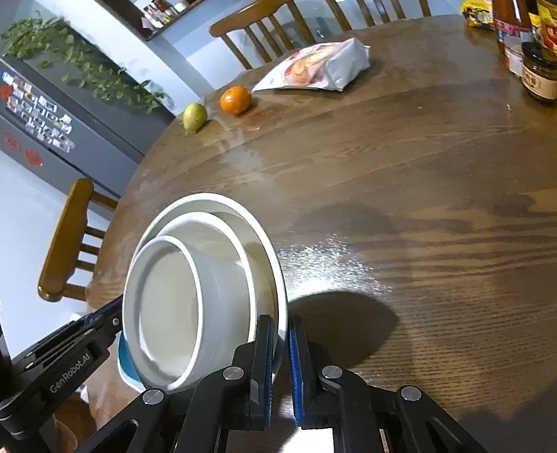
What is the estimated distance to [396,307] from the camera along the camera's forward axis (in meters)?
0.180

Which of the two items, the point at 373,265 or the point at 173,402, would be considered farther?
the point at 373,265

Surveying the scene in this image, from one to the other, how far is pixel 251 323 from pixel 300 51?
557 millimetres

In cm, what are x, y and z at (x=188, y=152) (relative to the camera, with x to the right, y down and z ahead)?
(-19.0, -16.1, 51.5)

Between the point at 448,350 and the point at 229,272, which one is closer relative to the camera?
the point at 229,272

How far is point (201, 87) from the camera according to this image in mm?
1372

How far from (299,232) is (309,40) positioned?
110.2cm

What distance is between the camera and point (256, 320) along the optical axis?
10.7 centimetres

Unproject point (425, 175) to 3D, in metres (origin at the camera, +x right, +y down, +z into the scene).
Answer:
(0.142, -0.053, 0.221)

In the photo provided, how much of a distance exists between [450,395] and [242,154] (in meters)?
0.398

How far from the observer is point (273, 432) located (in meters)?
0.171

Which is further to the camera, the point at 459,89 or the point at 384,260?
the point at 459,89

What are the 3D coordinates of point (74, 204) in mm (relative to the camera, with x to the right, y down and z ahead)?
(-643, -92, 629)

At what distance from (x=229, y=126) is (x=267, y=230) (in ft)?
0.940

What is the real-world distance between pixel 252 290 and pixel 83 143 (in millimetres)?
1491

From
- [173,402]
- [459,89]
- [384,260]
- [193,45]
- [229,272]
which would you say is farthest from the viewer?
[193,45]

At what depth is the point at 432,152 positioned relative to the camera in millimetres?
227

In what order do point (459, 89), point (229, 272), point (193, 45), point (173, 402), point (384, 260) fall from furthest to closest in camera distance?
point (193, 45) → point (459, 89) → point (384, 260) → point (229, 272) → point (173, 402)

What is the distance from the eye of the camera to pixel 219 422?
0.051 metres

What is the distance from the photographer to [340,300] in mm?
207

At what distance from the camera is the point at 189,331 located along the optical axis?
0.148 metres

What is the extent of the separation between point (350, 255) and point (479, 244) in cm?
11.7

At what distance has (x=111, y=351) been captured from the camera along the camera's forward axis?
344mm
